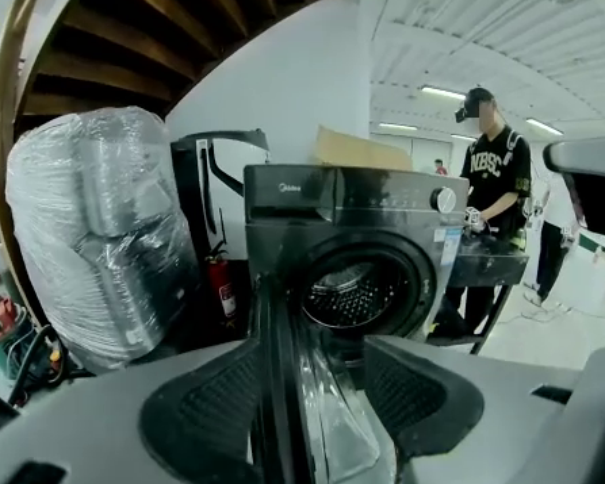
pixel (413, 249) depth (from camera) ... 19.2 in
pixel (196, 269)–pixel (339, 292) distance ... 27.2 in
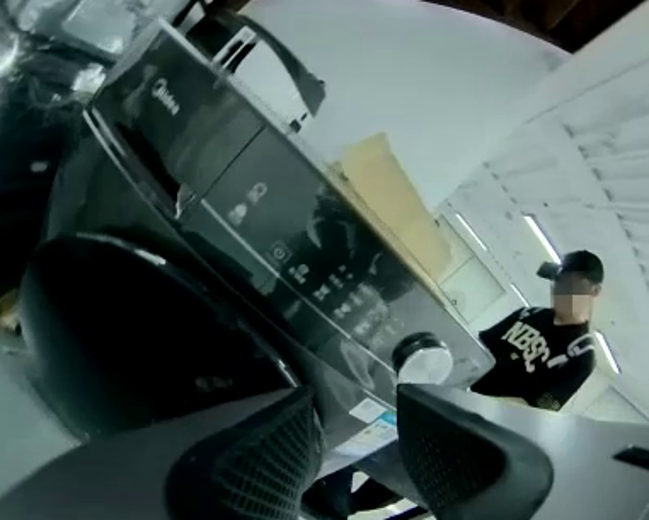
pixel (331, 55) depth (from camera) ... 47.9 in
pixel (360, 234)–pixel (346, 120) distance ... 51.8 in
